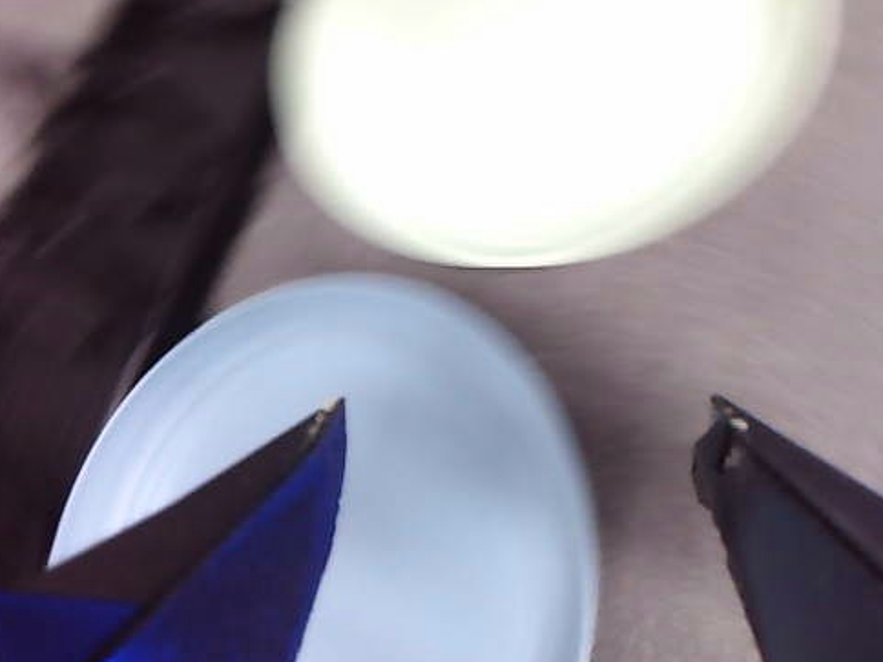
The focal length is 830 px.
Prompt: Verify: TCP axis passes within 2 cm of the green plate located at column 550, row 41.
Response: no

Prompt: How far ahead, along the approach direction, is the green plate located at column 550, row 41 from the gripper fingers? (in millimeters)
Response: Approx. 227 mm.

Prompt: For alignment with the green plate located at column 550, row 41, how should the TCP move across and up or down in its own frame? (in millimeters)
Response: It's 9 mm right and 38 mm up.

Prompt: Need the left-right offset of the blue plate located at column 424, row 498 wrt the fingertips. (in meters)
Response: Roughly 0.036 m left.

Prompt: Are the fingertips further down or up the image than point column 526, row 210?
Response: The fingertips are further down in the image.

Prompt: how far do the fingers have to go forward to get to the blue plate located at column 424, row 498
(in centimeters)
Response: Roughly 13.0 cm ahead of the tips.

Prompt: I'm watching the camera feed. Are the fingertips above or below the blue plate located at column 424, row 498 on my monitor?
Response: The fingertips appear above the blue plate located at column 424, row 498 in the photo.

